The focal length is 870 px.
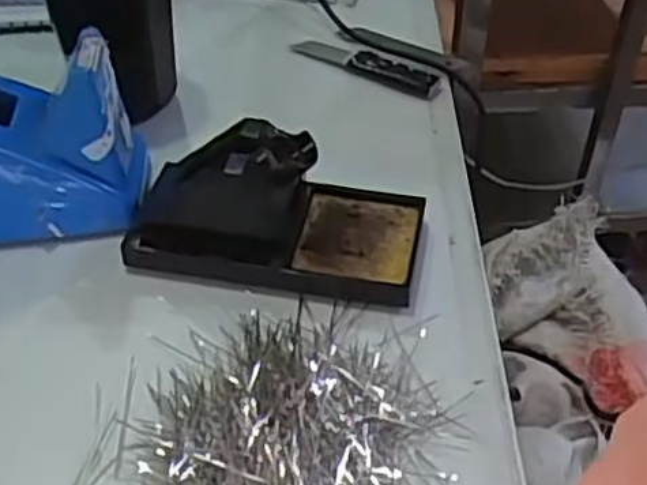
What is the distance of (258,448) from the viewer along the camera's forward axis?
40.1 centimetres

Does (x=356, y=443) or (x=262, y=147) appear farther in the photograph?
(x=262, y=147)

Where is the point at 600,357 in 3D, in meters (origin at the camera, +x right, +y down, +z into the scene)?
(0.283, 0.118, 0.883)

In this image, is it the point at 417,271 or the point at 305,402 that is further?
the point at 417,271

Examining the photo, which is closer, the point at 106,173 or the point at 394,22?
the point at 106,173

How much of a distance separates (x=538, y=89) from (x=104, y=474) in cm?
104.1

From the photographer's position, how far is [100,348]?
0.458 m

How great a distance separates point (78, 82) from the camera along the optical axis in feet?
1.504

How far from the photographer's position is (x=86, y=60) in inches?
18.47

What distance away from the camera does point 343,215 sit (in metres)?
0.509

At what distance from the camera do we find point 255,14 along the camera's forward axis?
26.95 inches

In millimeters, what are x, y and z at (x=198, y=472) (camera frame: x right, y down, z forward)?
(-54, 100, 393)

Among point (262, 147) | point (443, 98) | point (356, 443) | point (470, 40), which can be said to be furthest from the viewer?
point (470, 40)

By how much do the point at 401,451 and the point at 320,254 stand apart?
0.416 feet

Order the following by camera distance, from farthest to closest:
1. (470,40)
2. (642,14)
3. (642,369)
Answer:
1. (470,40)
2. (642,14)
3. (642,369)

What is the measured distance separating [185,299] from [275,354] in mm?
67

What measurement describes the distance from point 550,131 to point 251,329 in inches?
39.65

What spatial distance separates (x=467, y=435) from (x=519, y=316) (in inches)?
22.14

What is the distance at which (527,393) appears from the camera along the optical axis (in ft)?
2.802

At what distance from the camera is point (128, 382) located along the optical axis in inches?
17.34

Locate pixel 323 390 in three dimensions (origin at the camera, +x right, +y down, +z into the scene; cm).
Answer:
(0.0, 7.2, 43.2)

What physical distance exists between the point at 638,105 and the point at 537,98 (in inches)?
7.09

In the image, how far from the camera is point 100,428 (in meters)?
0.420
